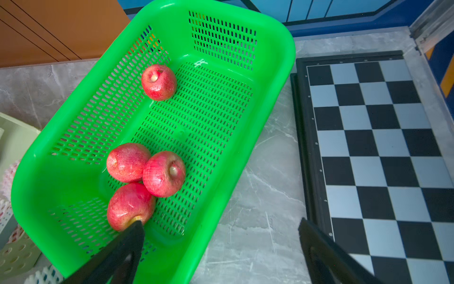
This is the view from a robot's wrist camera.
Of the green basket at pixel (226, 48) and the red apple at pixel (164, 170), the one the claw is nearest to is the red apple.
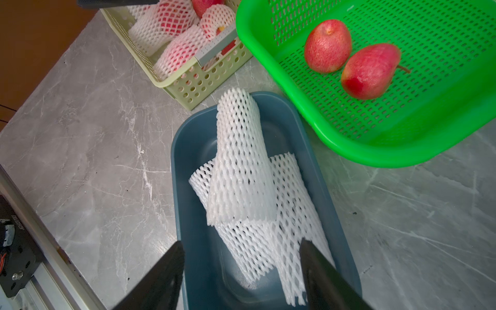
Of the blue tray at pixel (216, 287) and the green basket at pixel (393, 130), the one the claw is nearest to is the blue tray.
